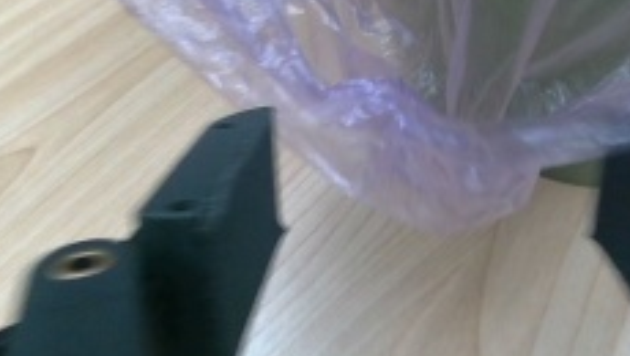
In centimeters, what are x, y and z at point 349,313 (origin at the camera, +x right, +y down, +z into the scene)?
(1.1, 4.0, 17.9)

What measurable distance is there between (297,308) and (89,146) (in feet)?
0.353

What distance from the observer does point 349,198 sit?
20.1 cm

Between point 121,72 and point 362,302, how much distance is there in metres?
0.146

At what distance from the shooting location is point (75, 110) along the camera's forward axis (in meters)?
0.248

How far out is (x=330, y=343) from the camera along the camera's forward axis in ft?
0.575

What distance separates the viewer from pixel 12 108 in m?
0.255

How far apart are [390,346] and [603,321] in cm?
6.1

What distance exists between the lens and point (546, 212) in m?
0.185

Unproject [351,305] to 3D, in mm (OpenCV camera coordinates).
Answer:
(12, 38, 180)

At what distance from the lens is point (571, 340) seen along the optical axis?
0.531 feet

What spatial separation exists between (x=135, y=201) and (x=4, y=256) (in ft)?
0.147

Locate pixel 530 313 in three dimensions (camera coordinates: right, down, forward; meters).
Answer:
(0.063, 0.039, 0.168)

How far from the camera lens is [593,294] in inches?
6.58

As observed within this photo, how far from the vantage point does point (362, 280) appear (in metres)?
0.184

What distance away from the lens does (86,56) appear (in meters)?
0.266
